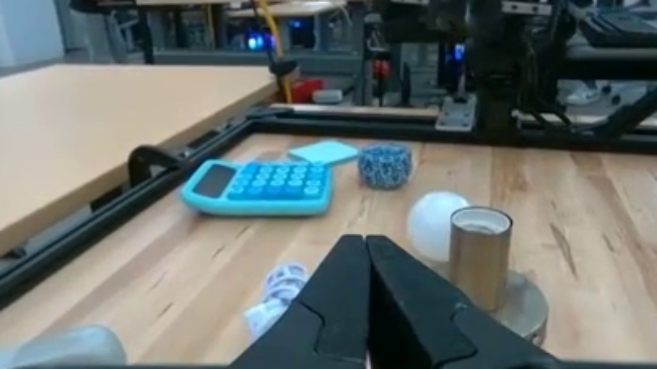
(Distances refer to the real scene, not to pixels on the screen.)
The direct distance between point 309,140 and point 212,293 works out to 39.6 centimeters.
Of point 160,207 and point 212,293, the one nearer the lens is point 212,293.
The image puts the small blue tape roll at pixel 386,164 at a depth of 57.5 centimeters.
